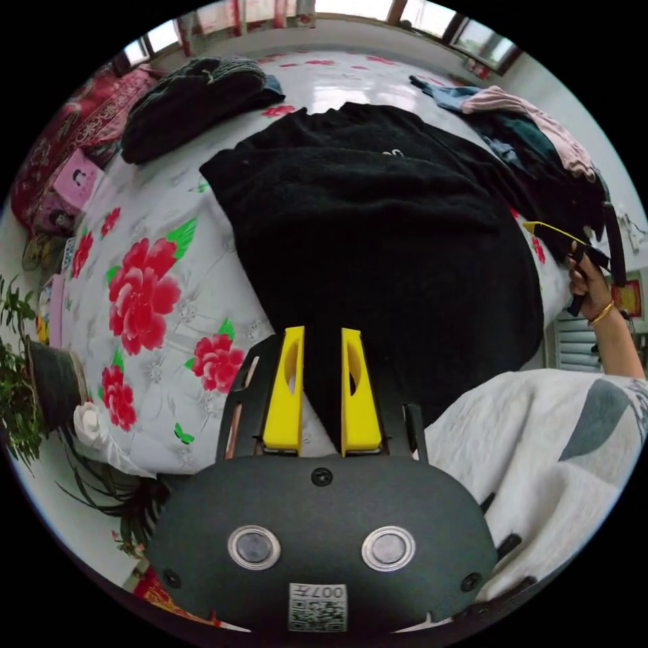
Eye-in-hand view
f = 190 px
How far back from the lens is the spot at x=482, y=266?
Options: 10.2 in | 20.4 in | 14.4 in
10.2 in
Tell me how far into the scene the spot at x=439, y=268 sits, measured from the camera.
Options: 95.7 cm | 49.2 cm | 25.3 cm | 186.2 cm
25.3 cm
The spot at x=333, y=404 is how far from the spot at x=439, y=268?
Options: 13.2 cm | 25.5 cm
25.5 cm
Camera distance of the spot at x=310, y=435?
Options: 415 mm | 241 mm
241 mm
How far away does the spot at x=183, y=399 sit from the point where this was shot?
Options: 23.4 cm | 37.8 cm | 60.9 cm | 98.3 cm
23.4 cm
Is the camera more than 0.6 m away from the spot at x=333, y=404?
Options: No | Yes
No
